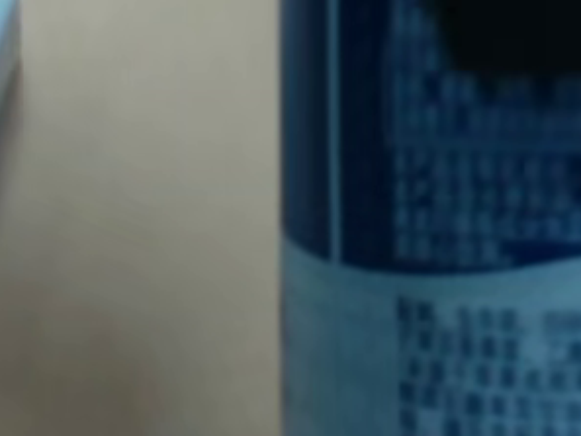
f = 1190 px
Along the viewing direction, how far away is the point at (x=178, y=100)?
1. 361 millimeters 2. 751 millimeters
1. 361 millimeters
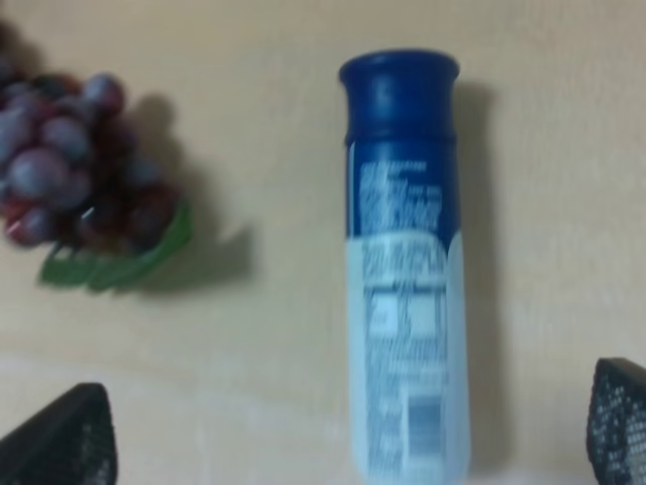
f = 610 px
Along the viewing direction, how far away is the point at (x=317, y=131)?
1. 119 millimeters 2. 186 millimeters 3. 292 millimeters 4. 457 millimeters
3. 292 millimeters
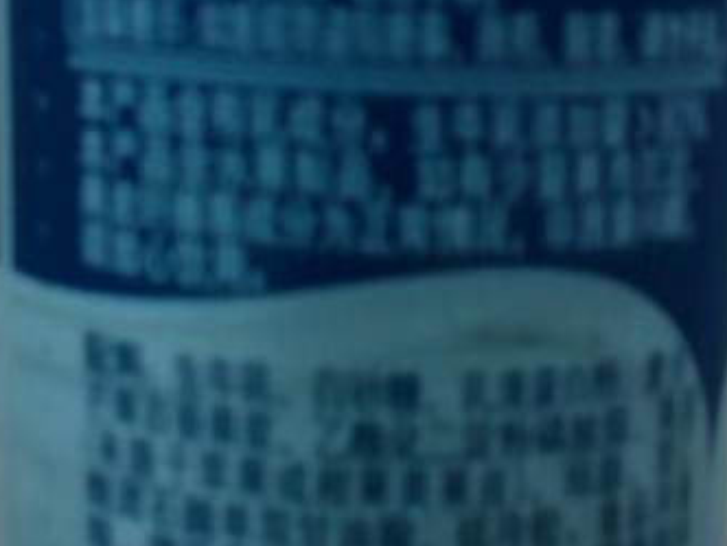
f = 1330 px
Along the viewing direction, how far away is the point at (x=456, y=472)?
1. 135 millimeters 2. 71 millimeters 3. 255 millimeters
2. 71 millimeters
